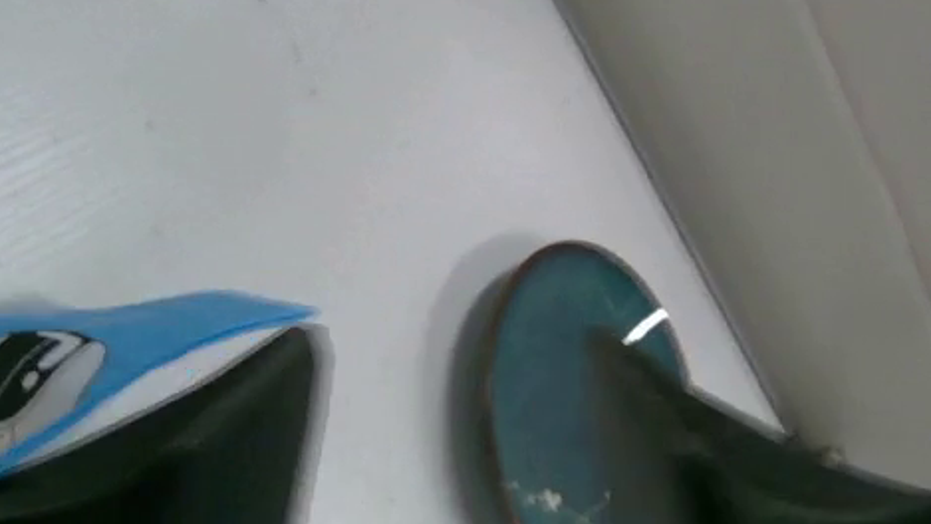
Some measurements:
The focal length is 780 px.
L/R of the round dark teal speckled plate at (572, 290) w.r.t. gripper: right
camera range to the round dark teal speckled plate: 47.8 cm
